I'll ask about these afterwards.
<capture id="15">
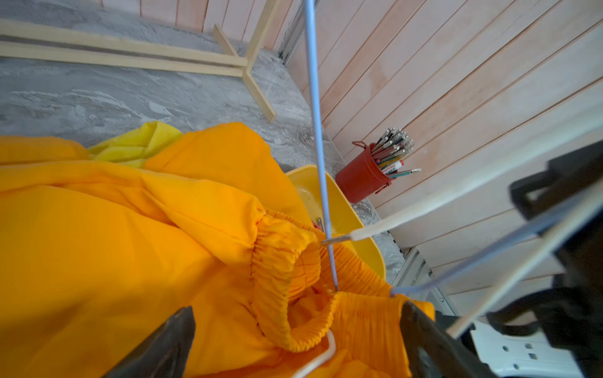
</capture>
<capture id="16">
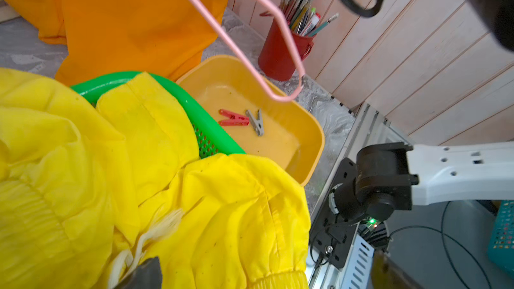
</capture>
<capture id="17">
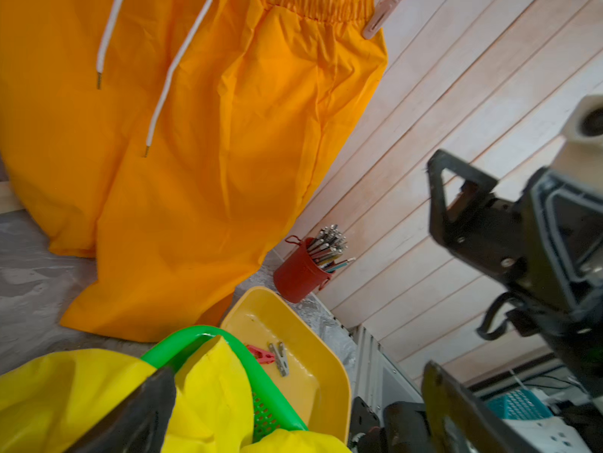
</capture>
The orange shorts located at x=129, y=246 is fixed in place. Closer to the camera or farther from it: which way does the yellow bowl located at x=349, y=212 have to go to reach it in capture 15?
closer
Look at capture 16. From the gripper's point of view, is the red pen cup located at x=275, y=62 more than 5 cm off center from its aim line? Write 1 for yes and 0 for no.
0
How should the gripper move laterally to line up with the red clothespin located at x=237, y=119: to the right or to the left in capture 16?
left
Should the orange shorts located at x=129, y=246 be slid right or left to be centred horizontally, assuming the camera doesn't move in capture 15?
right
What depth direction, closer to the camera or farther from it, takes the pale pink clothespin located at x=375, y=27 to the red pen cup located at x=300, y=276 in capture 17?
farther
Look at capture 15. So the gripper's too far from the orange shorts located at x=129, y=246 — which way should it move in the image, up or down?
up
